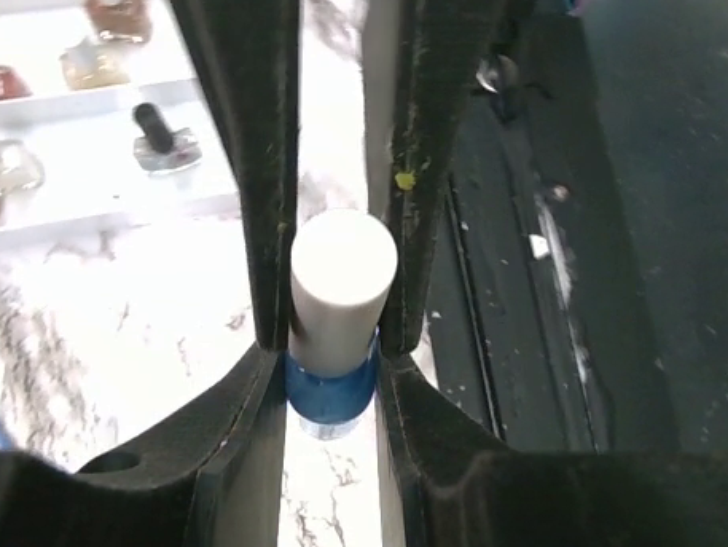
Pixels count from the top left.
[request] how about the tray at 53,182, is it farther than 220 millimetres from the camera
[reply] yes
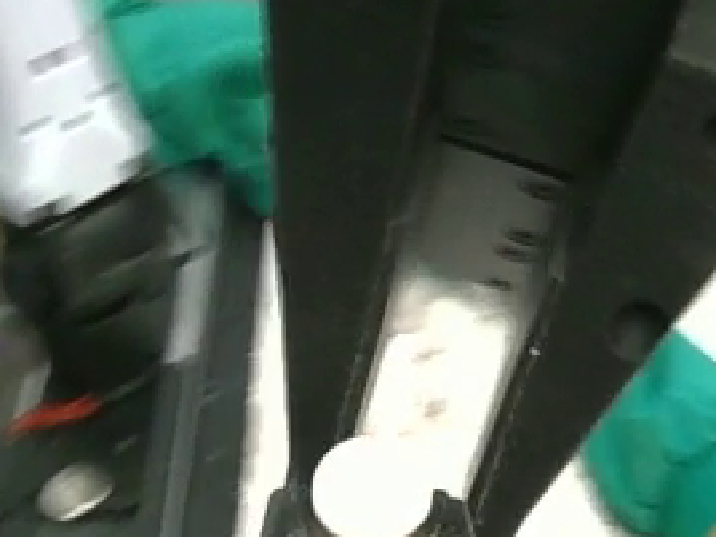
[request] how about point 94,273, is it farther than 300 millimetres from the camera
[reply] yes
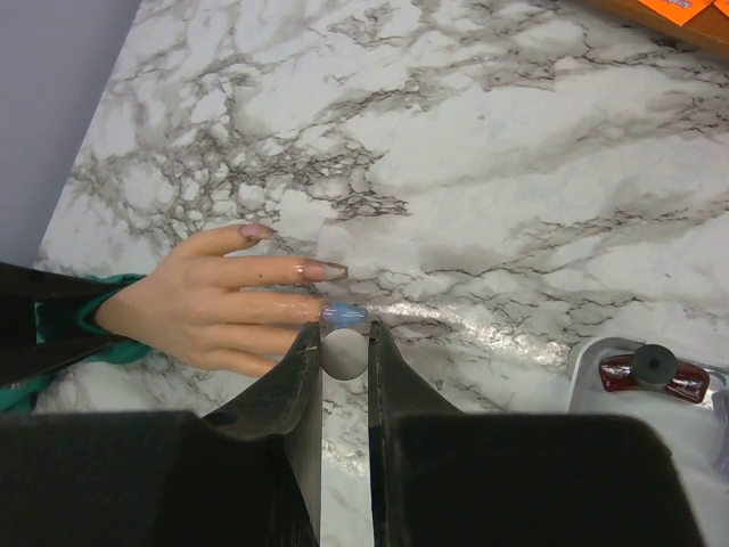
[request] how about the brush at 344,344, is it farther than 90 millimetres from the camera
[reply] yes
